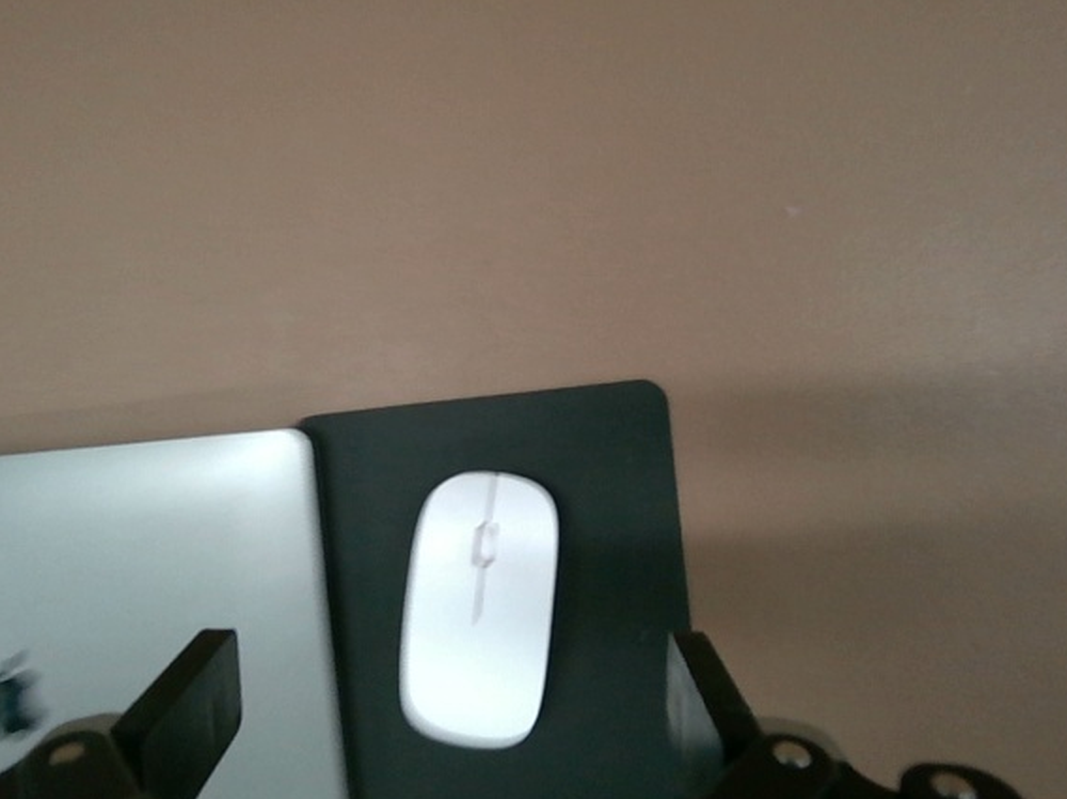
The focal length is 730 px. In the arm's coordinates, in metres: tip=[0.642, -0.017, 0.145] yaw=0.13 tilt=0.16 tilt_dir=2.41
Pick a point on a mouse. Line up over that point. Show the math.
Mouse: pixel (482, 608)
Where the gripper would land: (509, 557)
Error right in the image ~ -0.012 m
Error up in the image ~ -0.021 m
Image right, in the arm's axes = (cos(yaw), sin(yaw)) = (cos(0.13), sin(0.13)) = (0.992, 0.130)
Image up, in the arm's axes = (-sin(yaw), cos(yaw)) = (-0.130, 0.992)
Move = error right * image right + error up * image up = -0.012 * (0.992, 0.130) + (-0.021) * (-0.130, 0.992) = (-0.009, -0.022) m
Goal = tip + move = (0.642, -0.017) + (-0.009, -0.022) = (0.633, -0.039) m
Length of the move = sqrt((-0.009)**2 + (-0.022)**2) = 0.024 m
Lined up before moving (within 0.02 m)? 0.024 >= 0.02, so no
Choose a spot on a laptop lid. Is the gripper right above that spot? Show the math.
Laptop lid: pixel (98, 576)
Where the gripper would land: (509, 557)
Error right in the image ~ -0.180 m
Error up in the image ~ -0.008 m
Image right, in the arm's axes = (cos(yaw), sin(yaw)) = (cos(0.13), sin(0.13)) = (0.992, 0.130)
Image up, in the arm's axes = (-sin(yaw), cos(yaw)) = (-0.130, 0.992)
Move = error right * image right + error up * image up = -0.180 * (0.992, 0.130) + (-0.008) * (-0.130, 0.992) = (-0.178, -0.031) m
Goal = tip + move = (0.642, -0.017) + (-0.178, -0.031) = (0.464, -0.048) m
Length of the move = sqrt((-0.178)**2 + (-0.031)**2) = 0.181 m
Lined up (within 0.02 m)? 0.181 >= 0.02, so no
